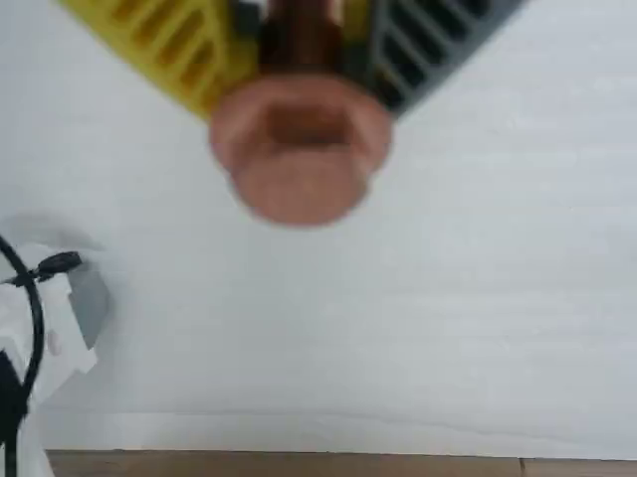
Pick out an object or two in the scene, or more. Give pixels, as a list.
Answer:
- bolt (300, 164)

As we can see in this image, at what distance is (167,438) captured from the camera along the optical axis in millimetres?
324

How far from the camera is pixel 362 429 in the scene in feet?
1.06
